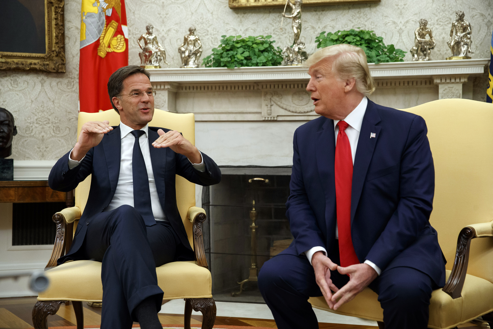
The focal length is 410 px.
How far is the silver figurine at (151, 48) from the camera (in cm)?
324.2
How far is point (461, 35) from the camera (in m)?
2.852
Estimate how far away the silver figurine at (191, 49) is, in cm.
325.0
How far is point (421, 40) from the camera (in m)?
2.965
